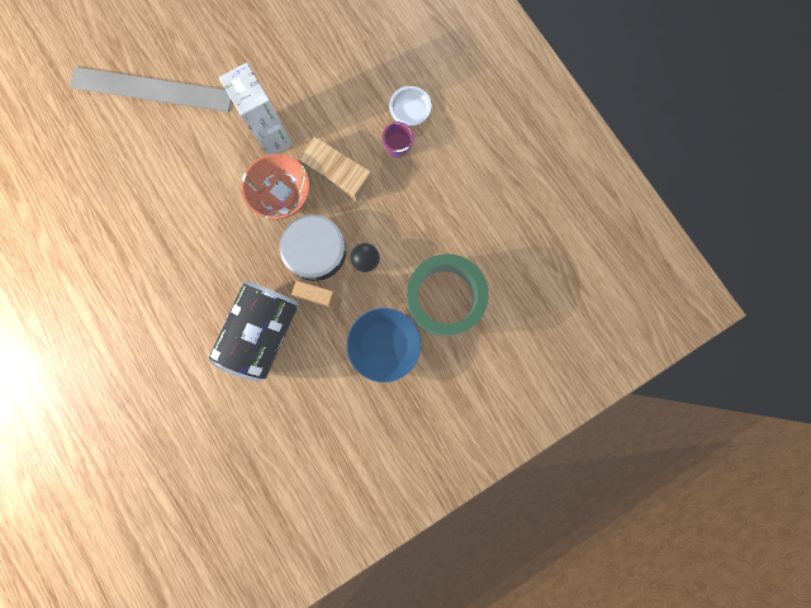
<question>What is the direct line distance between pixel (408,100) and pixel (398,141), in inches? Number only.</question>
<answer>2.5</answer>
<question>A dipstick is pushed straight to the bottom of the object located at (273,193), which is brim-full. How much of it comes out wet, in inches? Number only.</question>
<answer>1.5</answer>
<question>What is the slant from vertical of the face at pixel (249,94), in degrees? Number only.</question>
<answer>90</answer>
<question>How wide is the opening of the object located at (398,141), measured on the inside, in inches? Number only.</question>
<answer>1.5</answer>
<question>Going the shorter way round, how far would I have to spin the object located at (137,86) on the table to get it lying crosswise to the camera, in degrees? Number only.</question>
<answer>9</answer>
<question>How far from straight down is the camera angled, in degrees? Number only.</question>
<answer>7</answer>
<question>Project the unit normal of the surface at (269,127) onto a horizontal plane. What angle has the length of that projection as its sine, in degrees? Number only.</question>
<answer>90</answer>
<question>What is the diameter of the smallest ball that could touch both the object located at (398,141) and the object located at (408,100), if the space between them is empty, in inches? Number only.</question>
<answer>0.3</answer>
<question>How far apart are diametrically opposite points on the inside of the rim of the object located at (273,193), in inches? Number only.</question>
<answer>3.3</answer>
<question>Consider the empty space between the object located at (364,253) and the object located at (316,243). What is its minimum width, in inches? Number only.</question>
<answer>0.3</answer>
